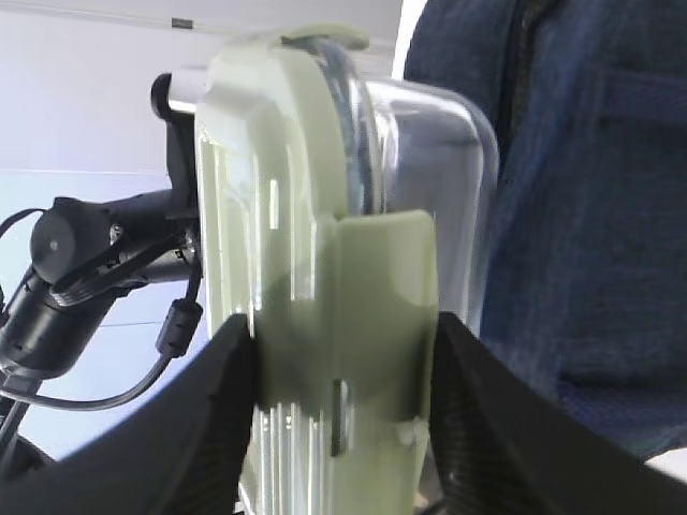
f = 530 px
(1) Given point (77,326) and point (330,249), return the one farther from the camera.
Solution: point (77,326)
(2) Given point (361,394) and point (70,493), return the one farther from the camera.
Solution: point (361,394)
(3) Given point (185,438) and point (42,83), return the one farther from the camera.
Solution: point (42,83)
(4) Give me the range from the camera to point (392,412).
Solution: 0.099 m
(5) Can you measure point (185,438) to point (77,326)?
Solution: 0.308 m
